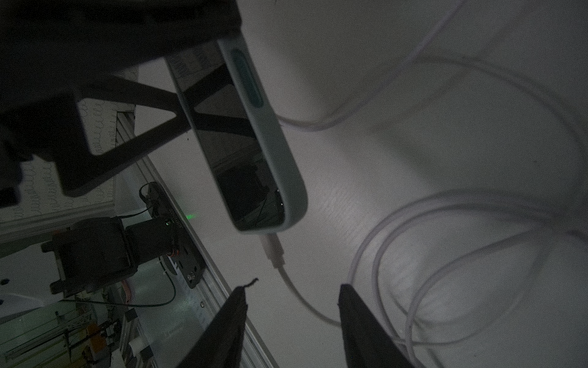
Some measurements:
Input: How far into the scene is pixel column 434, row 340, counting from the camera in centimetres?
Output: Around 15.3 cm.
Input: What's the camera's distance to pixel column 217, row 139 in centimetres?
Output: Maybe 12.6 cm.
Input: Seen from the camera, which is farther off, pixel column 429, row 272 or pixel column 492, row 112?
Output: The farther one is pixel column 429, row 272.
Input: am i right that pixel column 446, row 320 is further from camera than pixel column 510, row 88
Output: yes
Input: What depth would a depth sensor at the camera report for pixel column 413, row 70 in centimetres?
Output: The camera is 13.6 cm from pixel column 413, row 70.
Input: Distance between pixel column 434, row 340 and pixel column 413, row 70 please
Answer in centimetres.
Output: The distance is about 18.1 cm.
